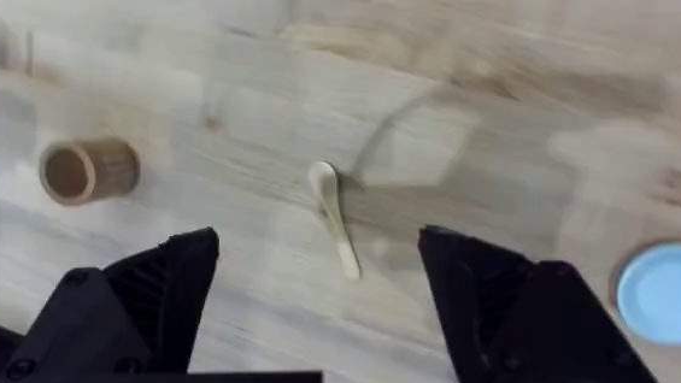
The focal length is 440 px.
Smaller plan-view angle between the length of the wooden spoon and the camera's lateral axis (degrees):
75°
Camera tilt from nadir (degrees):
12°
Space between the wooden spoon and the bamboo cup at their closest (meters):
0.169 m
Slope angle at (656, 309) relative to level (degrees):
1°
